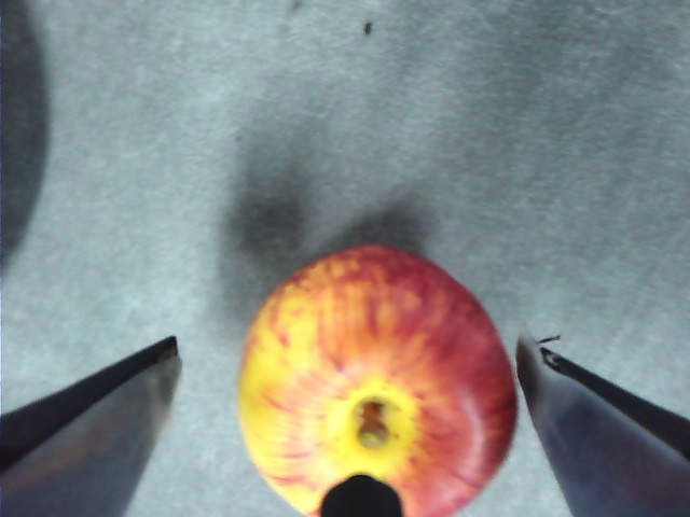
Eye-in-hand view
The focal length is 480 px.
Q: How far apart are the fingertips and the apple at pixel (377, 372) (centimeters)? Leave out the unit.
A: 3
